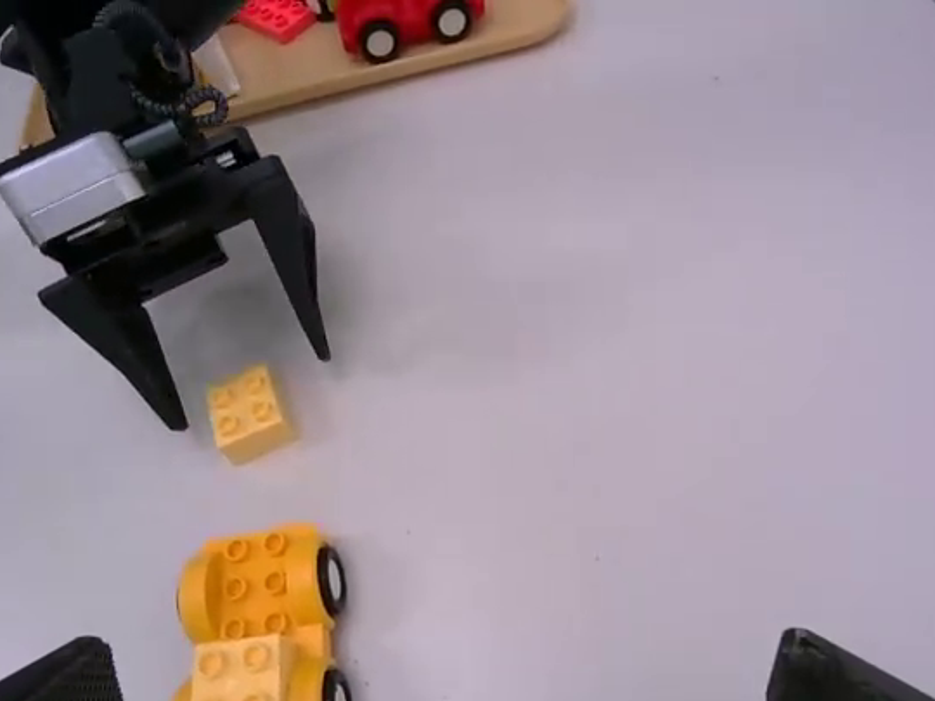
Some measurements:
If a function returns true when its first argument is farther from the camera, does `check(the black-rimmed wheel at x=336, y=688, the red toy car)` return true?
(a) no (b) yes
a
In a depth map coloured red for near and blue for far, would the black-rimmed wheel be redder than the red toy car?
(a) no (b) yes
b
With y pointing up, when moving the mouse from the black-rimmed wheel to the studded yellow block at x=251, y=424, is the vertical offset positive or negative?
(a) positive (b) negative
a
